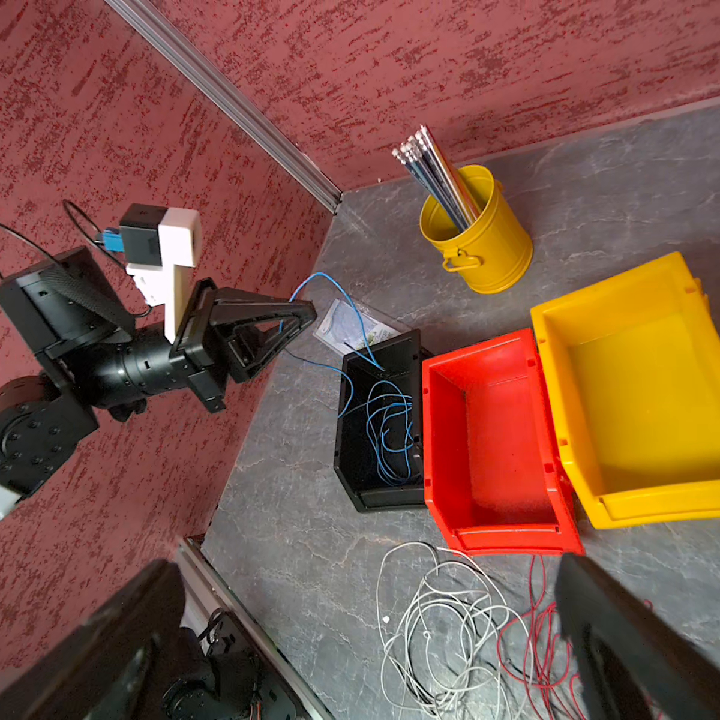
Which way should the yellow bin at pixel (488, 253) be pushed to move it toward the nearest side edge of the photo, left or right? Format: JSON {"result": "right"}
Would a gripper starting at the right edge of the image have less or more risk of hitting the rigid red bin at pixel (500, 496) than one at the left edge? Format: JSON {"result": "more"}
Laying a cloth over one half of the frame, right or left, which half leaves the yellow bin at pixel (488, 253) covered? Format: JSON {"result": "right"}
